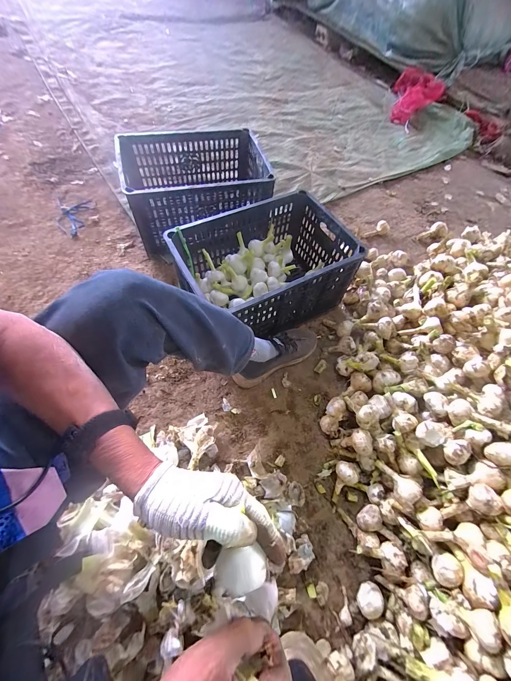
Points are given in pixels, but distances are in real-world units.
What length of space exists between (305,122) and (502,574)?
1.78 meters

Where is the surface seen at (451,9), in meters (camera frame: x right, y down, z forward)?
(0.981, -1.655, 1.288)

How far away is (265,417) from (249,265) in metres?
0.43

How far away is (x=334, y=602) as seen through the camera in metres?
0.52

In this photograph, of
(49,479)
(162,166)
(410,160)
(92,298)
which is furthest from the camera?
(410,160)

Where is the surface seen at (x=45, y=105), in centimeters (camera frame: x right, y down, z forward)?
(-98.8, -110.8, 121.1)

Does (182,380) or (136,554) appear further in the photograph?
(182,380)

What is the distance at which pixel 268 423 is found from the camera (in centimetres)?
66.8

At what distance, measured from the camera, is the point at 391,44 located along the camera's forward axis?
1487mm

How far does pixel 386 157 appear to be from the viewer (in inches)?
49.74

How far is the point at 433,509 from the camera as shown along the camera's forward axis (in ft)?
1.68

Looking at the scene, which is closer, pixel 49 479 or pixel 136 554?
pixel 49 479

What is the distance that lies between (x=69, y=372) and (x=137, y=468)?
0.415 feet

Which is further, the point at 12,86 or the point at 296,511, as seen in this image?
the point at 12,86

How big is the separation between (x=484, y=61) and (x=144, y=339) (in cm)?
260.2

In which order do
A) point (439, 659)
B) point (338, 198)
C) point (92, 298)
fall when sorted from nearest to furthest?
point (92, 298)
point (439, 659)
point (338, 198)

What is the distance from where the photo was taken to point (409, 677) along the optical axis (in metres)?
0.43

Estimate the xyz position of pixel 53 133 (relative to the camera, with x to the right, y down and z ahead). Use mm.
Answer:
(-886, -906, 1126)

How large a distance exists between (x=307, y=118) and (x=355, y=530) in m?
1.79

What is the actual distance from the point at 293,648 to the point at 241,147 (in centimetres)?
129.8

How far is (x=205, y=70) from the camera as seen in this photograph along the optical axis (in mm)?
1405

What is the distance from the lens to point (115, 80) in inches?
53.07

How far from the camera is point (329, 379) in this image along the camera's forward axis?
723 mm
